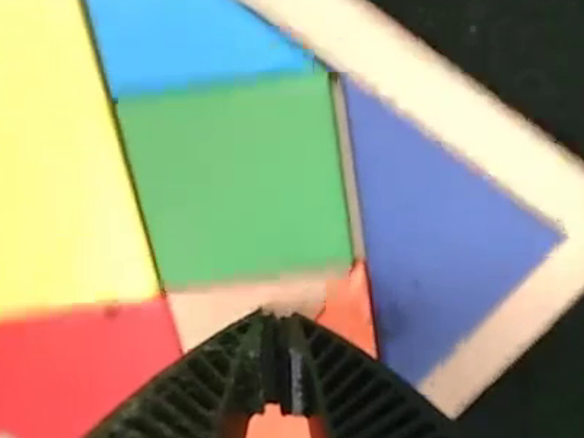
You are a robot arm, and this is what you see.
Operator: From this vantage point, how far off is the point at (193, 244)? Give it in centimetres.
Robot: Roughly 12.1 cm from the viewpoint.
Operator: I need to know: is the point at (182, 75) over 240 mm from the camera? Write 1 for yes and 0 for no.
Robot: 0
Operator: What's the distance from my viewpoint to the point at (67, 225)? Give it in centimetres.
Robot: 12.3 cm or so.
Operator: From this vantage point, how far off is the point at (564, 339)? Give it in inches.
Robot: Somewhere near 5.1 in.
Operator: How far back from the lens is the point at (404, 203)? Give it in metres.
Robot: Estimated at 0.118 m.
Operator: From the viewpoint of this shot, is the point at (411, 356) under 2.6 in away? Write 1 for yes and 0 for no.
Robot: 0
